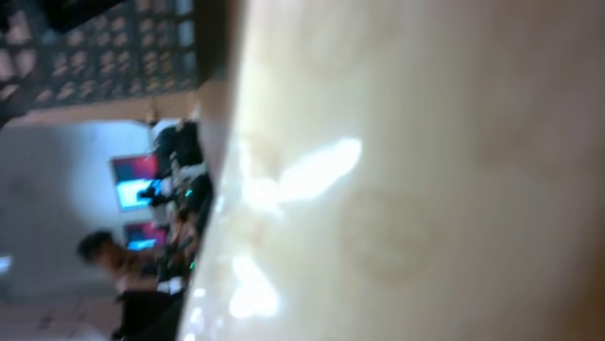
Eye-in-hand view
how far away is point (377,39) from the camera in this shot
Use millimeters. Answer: ~136 mm
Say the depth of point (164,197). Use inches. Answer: ~120.2 in
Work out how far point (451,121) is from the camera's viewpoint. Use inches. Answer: ~4.0 in
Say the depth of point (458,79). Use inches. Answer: ~4.0 in
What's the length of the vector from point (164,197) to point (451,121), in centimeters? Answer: ~328.2 cm
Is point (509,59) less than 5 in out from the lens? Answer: yep
